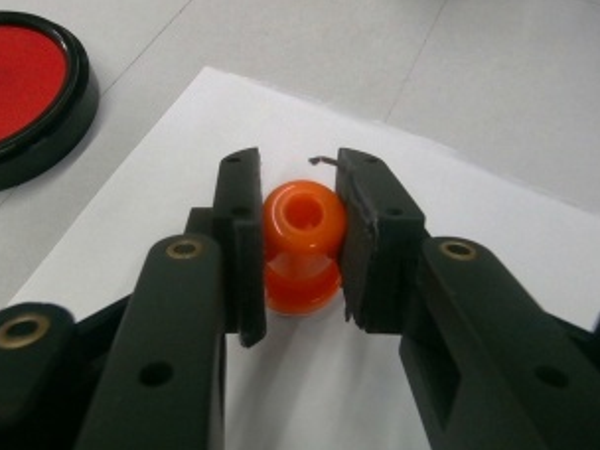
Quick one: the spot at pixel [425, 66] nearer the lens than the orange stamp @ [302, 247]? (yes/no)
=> No
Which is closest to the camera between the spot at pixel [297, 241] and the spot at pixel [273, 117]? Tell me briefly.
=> That would be the spot at pixel [297, 241].
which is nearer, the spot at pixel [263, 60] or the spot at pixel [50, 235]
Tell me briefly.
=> Going with the spot at pixel [50, 235].
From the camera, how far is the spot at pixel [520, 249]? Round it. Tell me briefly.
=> It's 0.13 m away.
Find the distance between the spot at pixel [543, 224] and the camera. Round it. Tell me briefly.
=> 0.13 m or so.
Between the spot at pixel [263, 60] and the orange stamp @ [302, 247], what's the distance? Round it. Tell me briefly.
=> About 0.09 m apart.
